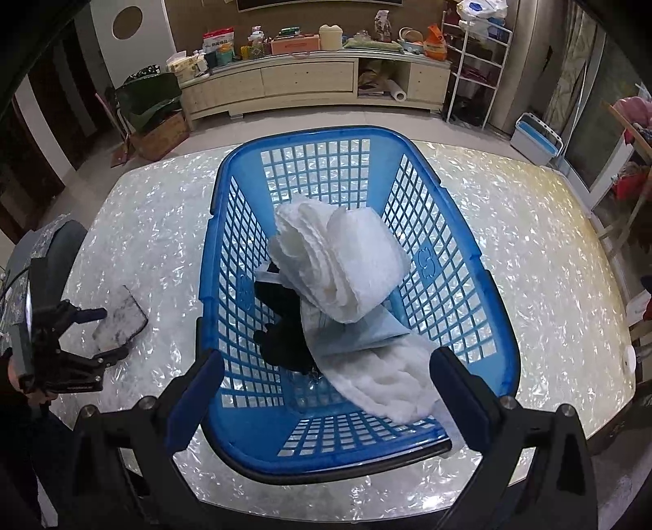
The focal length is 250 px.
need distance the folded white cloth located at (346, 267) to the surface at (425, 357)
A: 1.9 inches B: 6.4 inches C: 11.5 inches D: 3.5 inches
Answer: D
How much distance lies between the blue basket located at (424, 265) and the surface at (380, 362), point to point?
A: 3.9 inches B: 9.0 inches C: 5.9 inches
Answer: A
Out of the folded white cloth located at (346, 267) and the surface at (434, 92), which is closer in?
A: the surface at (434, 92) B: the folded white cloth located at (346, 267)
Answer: B
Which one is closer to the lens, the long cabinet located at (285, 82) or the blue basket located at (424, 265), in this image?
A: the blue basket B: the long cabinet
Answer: A
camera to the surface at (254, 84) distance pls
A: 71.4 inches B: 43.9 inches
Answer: B
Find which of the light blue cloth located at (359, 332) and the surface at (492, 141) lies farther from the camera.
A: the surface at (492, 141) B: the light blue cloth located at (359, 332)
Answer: A
